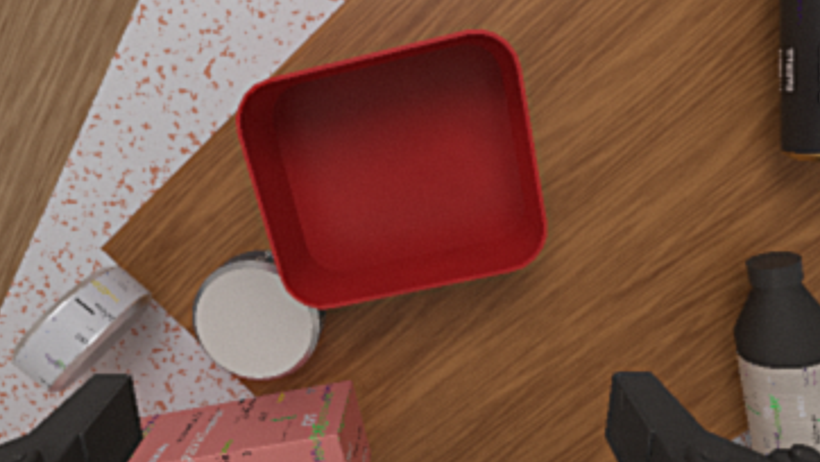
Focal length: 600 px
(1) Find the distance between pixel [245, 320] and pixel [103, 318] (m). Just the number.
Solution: 0.084
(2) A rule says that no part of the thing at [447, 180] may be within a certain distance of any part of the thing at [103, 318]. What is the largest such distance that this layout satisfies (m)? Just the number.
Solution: 0.100
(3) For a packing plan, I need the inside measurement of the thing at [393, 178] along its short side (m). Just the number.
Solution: 0.127
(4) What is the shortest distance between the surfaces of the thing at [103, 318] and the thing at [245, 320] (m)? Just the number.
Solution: 0.029
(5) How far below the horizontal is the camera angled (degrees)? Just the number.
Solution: 77
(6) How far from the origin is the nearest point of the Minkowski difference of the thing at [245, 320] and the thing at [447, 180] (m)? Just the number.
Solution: 0.005
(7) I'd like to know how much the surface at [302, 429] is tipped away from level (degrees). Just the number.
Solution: 89
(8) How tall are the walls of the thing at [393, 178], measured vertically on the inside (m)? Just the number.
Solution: 0.069
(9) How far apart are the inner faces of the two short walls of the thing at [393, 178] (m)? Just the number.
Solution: 0.150
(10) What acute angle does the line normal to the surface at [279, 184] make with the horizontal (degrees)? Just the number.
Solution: 1
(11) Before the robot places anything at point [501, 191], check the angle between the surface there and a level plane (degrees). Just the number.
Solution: 0
